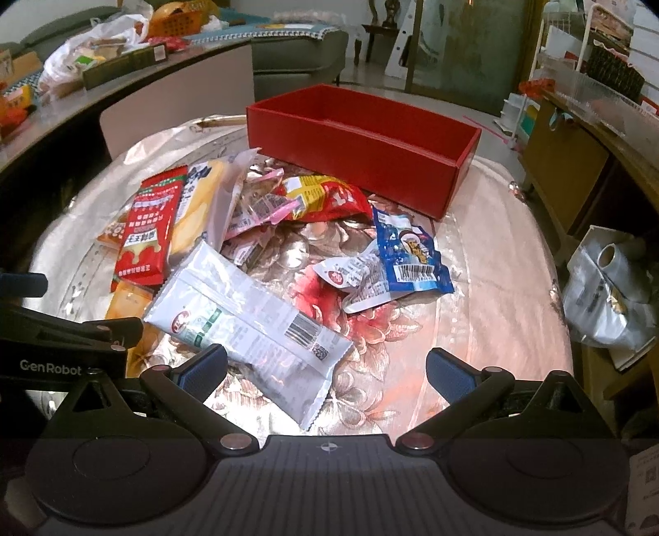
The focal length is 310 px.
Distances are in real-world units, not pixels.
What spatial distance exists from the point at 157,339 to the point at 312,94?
17.22 inches

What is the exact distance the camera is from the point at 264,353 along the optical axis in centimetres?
19.1

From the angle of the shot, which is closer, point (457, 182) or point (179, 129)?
point (457, 182)

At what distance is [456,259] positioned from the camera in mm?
286

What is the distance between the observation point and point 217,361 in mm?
115

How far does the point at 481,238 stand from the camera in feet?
1.021

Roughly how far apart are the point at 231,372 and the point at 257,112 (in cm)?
31.9

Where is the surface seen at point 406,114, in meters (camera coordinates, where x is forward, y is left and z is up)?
(0.417, -0.118, 0.254)

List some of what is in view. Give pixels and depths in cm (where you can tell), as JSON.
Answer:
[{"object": "red packet", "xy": [150, 231], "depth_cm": 23.8}, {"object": "white bag", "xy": [247, 318], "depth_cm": 19.9}, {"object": "empty red box", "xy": [363, 144], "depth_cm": 31.0}, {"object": "blue packet", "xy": [408, 256], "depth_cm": 25.9}, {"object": "silver bag", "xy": [610, 297]}, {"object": "wooden cabinet", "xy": [569, 165], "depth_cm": 54.6}]

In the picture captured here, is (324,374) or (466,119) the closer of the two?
(324,374)

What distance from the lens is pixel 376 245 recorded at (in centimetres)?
28.3

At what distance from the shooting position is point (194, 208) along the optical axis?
247 millimetres

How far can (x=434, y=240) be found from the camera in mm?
303

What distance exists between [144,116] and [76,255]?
0.985ft

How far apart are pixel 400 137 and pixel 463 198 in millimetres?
161

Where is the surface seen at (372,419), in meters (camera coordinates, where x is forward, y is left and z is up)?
(0.193, -0.029, -0.096)

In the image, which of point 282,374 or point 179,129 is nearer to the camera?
point 282,374

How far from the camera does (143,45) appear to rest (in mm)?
519
